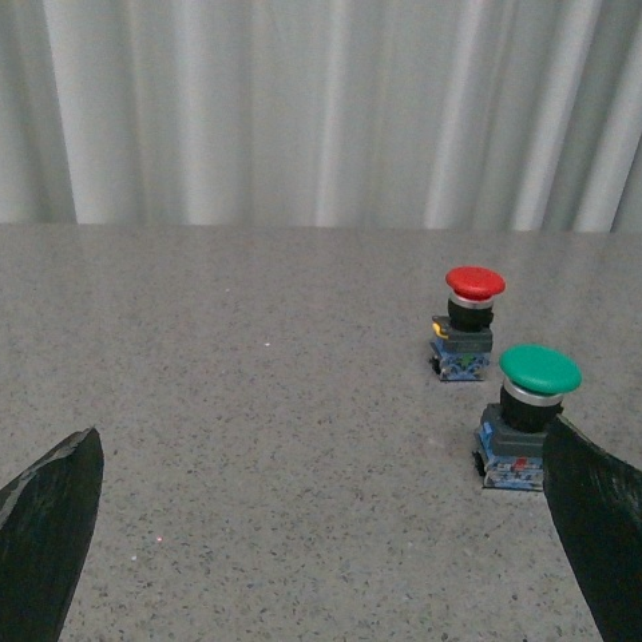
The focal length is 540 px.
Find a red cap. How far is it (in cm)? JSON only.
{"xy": [471, 281], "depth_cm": 35.5}
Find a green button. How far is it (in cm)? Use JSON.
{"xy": [537, 368], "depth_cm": 26.7}
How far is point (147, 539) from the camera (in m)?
0.26
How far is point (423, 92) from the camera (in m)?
0.62
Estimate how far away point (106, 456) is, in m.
0.31
